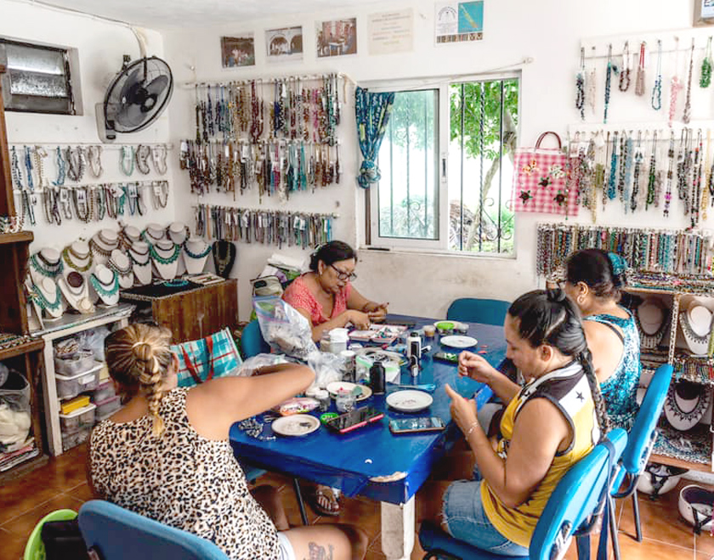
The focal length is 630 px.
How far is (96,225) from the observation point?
14.2 feet

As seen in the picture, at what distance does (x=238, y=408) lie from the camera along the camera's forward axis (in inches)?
67.0

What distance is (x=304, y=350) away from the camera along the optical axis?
104 inches

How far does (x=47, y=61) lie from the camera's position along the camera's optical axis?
4.04 metres

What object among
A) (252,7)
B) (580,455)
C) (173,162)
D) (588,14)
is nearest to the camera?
(580,455)

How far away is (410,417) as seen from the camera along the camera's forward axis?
2.16m

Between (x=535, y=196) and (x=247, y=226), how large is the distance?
2.10 meters

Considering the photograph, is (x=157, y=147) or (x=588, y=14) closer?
(x=588, y=14)

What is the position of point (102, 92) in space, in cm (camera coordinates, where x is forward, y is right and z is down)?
(429, -173, -127)

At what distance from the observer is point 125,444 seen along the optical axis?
1567 mm

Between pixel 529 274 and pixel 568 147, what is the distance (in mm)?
754

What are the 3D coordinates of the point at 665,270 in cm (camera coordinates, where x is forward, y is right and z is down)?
(333, 162, -5)

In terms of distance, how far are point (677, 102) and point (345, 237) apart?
2141 mm

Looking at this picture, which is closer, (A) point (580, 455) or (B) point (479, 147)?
(A) point (580, 455)

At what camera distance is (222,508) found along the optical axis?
63.2 inches

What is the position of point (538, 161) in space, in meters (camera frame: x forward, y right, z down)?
(3.62, 1.04, -0.68)

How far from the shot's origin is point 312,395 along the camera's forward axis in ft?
7.61

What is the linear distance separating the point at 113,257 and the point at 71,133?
2.77ft

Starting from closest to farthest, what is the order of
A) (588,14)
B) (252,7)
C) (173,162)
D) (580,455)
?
1. (580,455)
2. (588,14)
3. (252,7)
4. (173,162)

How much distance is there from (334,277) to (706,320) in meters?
1.78

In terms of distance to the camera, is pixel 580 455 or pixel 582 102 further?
pixel 582 102

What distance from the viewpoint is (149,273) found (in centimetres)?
450

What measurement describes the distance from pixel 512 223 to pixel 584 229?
19.5 inches
